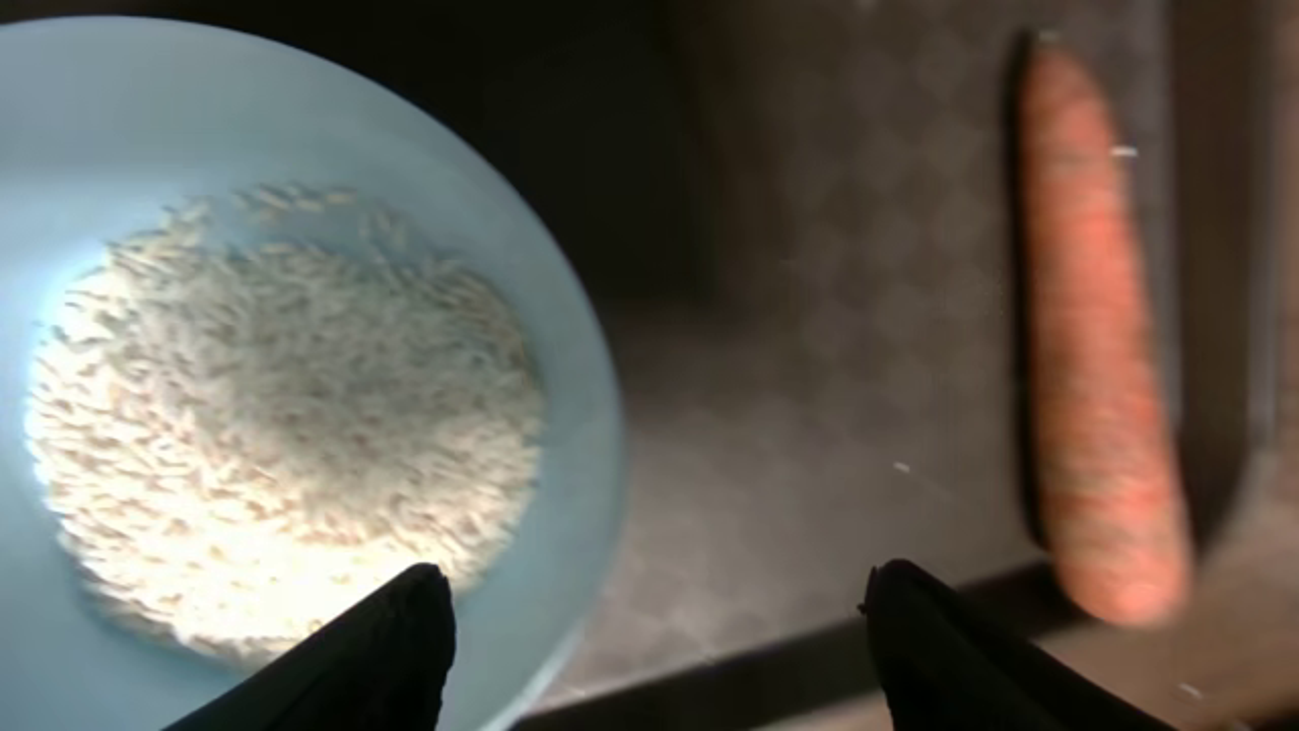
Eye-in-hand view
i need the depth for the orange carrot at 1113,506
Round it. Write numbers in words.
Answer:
fifteen centimetres
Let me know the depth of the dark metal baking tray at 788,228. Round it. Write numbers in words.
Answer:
fifteen centimetres
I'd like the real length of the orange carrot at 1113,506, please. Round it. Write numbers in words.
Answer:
thirteen centimetres
